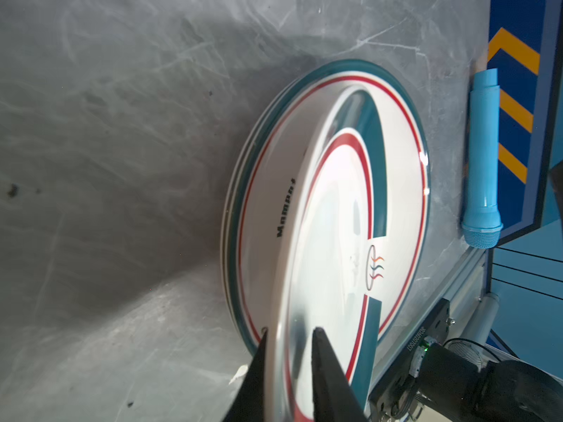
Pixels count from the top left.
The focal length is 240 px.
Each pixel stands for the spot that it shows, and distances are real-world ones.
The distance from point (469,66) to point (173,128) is 388 mm.
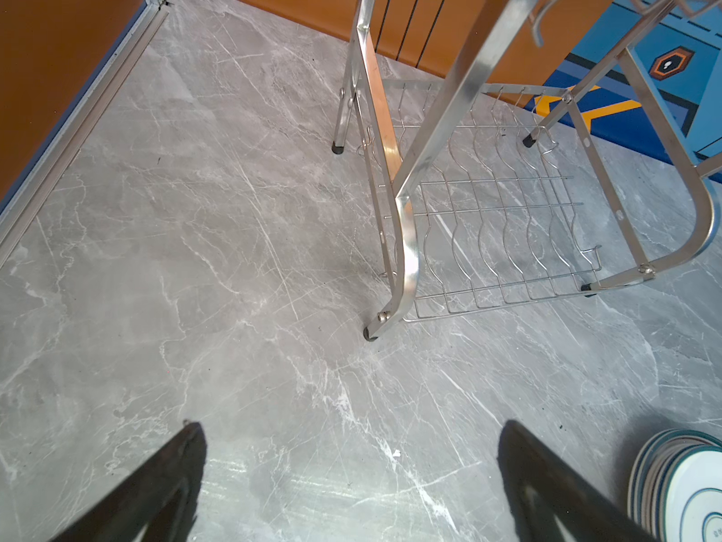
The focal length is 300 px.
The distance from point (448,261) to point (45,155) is 462 mm.
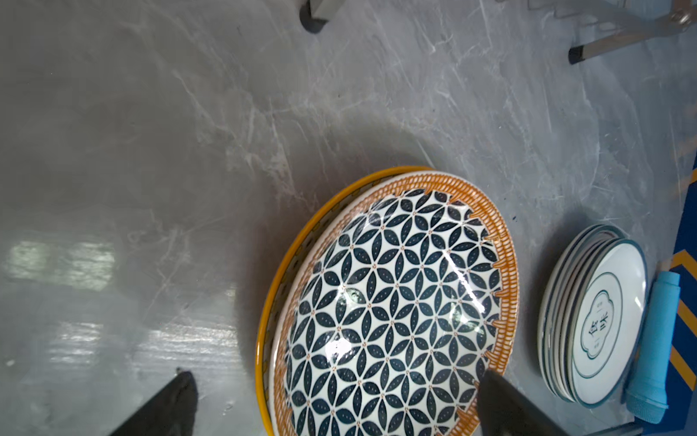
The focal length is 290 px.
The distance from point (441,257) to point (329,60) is 159 mm.
